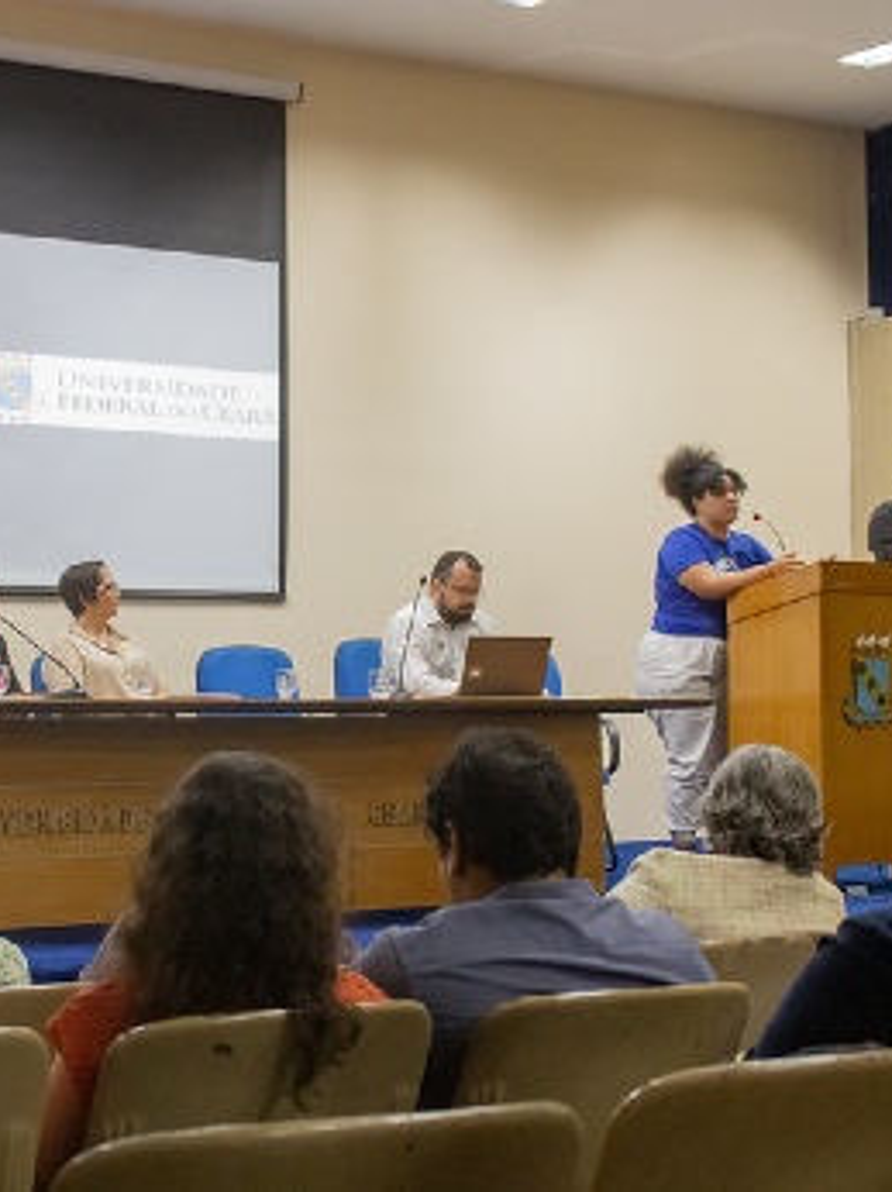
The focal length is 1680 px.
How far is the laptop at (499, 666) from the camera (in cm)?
512.5
